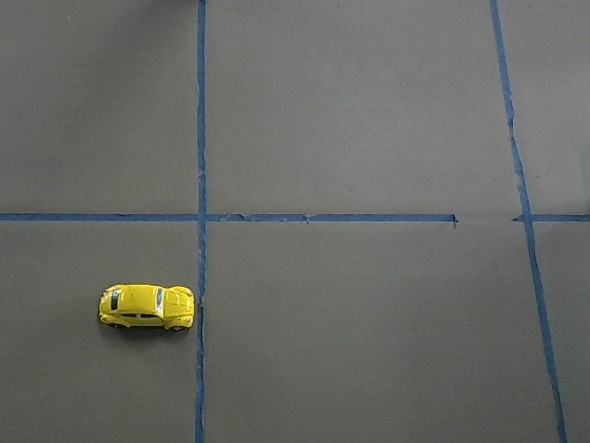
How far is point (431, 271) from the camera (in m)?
0.88
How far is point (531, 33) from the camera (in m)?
1.00
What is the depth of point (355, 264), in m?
0.88
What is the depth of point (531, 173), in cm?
92.4
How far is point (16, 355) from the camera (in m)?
0.84
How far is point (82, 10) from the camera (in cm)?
101.5
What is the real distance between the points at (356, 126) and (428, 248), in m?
0.19
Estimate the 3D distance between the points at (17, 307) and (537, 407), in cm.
60.0
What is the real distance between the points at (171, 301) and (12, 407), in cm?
21.2
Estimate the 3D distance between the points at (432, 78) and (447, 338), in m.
0.36
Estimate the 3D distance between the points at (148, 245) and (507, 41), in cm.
56.3
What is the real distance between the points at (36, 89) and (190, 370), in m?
0.43
